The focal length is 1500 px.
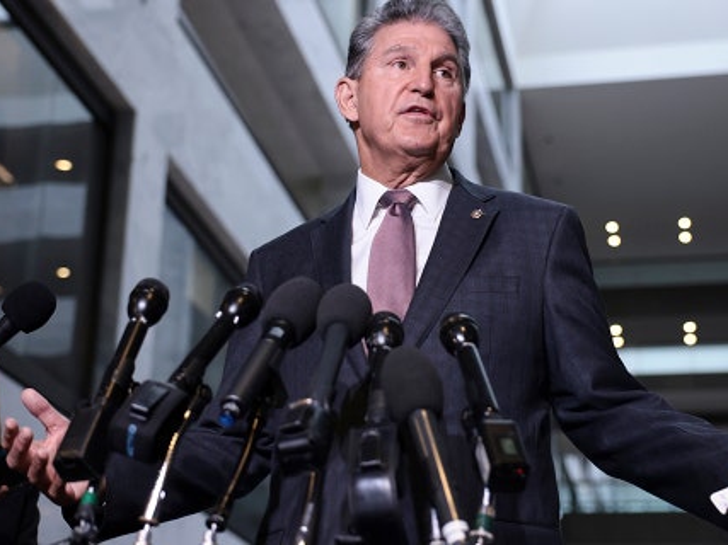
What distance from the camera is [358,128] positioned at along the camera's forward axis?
9.75 ft

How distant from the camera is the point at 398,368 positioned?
199 cm

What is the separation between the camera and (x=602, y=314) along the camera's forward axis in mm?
2663

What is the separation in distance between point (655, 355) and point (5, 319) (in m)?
20.3

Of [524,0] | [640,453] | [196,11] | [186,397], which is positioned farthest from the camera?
[524,0]

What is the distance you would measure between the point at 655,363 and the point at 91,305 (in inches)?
617

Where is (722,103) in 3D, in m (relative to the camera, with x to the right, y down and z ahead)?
(4.92, -2.33, 20.50)

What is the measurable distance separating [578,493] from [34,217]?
1535cm

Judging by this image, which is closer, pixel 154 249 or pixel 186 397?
pixel 186 397

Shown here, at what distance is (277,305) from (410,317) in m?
0.41

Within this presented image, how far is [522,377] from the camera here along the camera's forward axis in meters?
2.54

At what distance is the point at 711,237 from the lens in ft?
80.1

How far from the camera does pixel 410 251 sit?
264 centimetres

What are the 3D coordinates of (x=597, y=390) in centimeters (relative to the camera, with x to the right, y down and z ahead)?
(40, 20, 254)

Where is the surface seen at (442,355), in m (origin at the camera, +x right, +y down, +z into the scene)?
(0.13, 0.14, 2.46)

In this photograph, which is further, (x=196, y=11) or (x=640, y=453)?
(x=196, y=11)

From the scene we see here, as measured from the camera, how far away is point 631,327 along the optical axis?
2283 cm

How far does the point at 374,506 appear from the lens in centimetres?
189

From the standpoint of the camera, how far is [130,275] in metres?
7.97

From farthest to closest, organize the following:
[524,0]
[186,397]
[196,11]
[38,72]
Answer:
[524,0] → [196,11] → [38,72] → [186,397]

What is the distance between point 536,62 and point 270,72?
9560 mm

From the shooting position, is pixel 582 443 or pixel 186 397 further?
pixel 582 443

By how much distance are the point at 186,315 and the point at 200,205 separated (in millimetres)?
778
